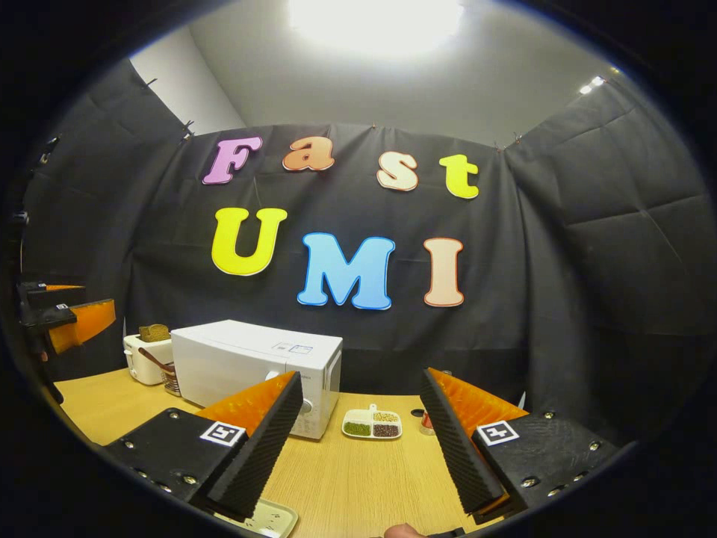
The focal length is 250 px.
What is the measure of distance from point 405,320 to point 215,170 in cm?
126.7

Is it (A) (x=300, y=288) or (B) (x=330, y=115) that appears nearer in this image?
(A) (x=300, y=288)

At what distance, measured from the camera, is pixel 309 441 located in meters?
0.41

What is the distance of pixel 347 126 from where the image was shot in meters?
1.14

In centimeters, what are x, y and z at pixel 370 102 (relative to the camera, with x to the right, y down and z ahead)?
(10.1, -177.3, 174.2)

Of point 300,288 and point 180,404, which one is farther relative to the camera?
point 300,288

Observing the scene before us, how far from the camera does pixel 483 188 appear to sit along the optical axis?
1007 millimetres

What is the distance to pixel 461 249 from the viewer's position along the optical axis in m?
0.95

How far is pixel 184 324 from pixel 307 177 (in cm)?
94.5

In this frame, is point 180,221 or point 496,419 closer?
point 496,419

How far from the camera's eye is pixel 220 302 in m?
0.88

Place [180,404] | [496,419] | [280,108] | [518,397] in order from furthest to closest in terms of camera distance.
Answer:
[280,108] → [518,397] → [180,404] → [496,419]

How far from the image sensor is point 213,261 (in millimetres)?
906

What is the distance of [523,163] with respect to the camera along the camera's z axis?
0.83 metres

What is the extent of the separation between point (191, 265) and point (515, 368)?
4.950ft

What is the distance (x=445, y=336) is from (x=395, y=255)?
41.9cm

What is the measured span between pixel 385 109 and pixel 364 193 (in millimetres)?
1532

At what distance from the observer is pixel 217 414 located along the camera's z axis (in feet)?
0.26

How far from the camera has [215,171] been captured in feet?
3.35

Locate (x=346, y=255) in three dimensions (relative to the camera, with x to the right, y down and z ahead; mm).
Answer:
(-49, -62, 950)

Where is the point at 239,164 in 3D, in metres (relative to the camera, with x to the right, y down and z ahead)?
(-0.623, -0.621, 1.035)

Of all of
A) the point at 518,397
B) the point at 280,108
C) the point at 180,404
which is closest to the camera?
the point at 180,404

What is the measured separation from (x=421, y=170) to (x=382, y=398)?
3.714 feet
